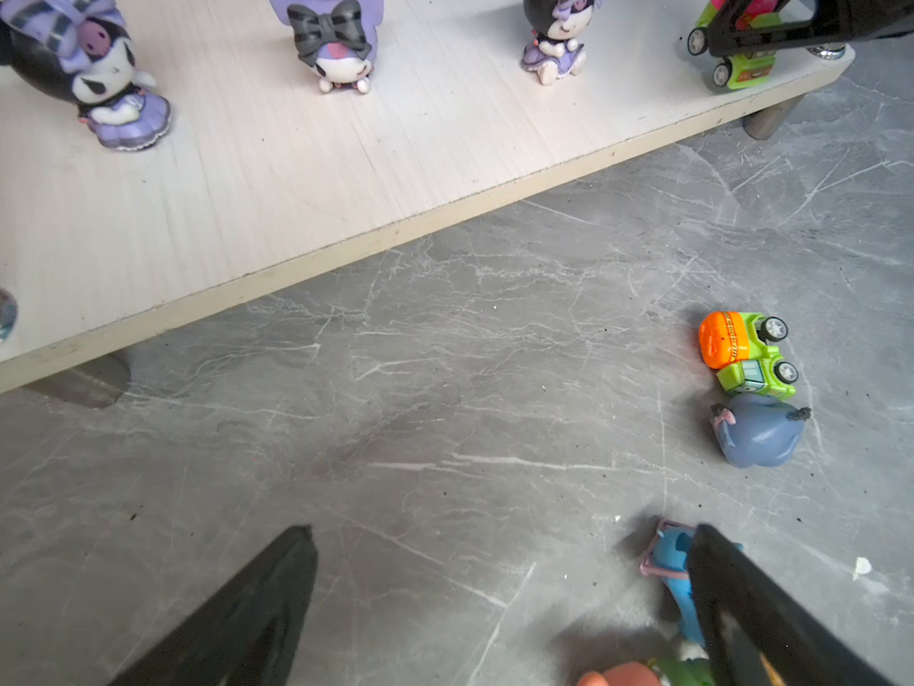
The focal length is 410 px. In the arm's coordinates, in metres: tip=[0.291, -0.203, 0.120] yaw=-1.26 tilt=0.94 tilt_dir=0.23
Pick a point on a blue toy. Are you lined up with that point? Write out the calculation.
Blue toy: at (759, 425)
Spot straight below the gripper: (471, 544)
Gap right in the picture ≈ 0.135 m
Gap up in the picture ≈ 0.046 m
Picture right, in the arm's axes = (cos(yaw), sin(yaw)) = (cos(-1.26), sin(-1.26)) = (0.306, -0.952)
Picture up, in the arm's axes = (-sin(yaw), cos(yaw)) = (0.952, 0.306)
Move = gap right × picture right + gap up × picture up = 0.135 × (0.306, -0.952) + 0.046 × (0.952, 0.306) = (0.085, -0.114) m
New position = tip + move = (0.291, -0.203) + (0.085, -0.114) = (0.376, -0.317) m
Length of the move = √(0.085² + (-0.114)²) = 0.142 m
Lined up (within 0.02 m)? 0.142 ≥ 0.02, so no
